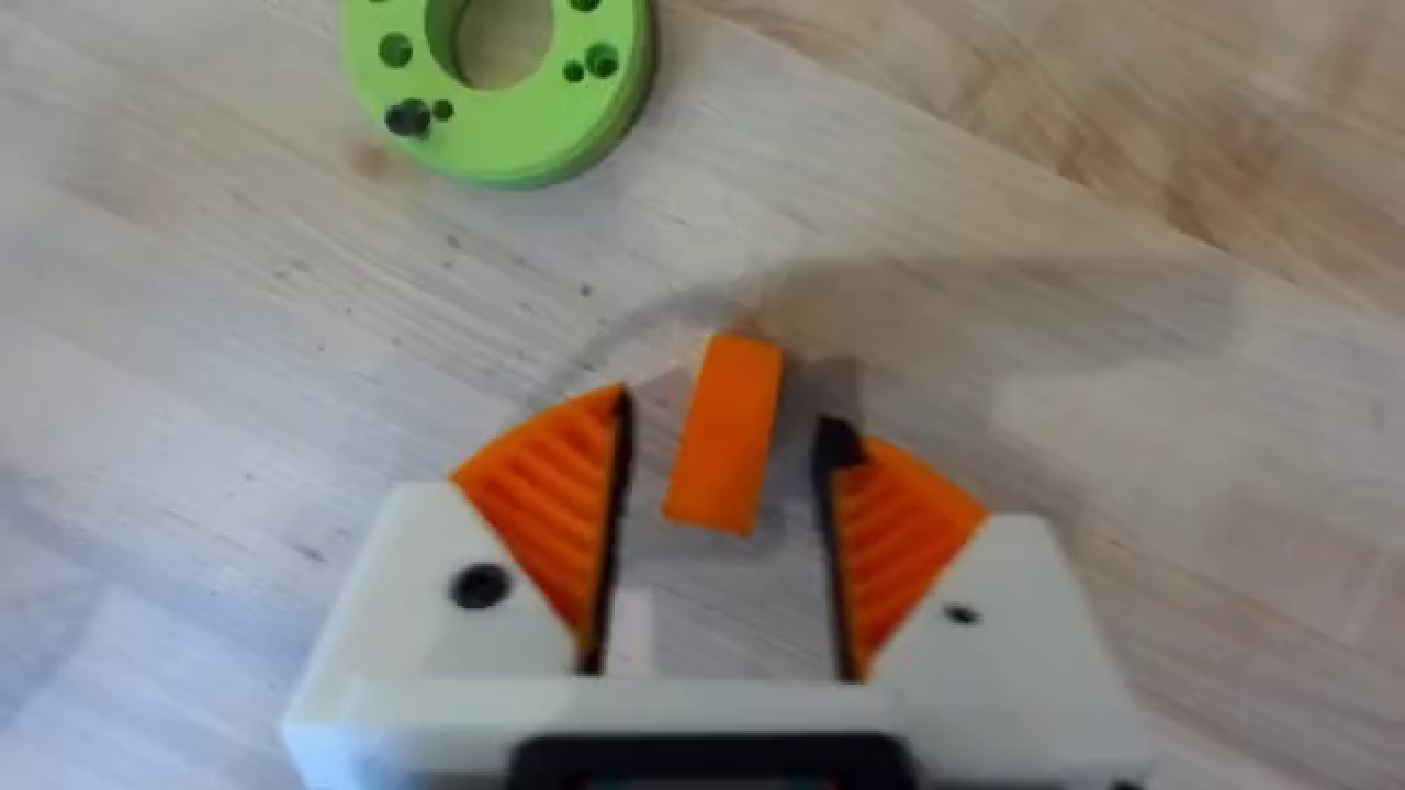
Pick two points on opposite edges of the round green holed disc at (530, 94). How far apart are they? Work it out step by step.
True size ≈ 8.3 cm
Edge pixels: (361, 94), (646, 94)
Apparent size = 646 - 361 = 285 px
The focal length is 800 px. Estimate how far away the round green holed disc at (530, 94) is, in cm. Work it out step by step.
Distance from the camera = focal length * true size / apparent size = 800 * 8.3 / 285 = 23.3 cm
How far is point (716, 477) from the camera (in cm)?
17.6
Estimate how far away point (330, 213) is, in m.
0.257
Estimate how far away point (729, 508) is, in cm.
17.3
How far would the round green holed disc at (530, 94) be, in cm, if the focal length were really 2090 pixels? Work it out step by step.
Distance from the camera = focal length * true size / apparent size = 2090 * 8.3 / 285 = 60.9 cm
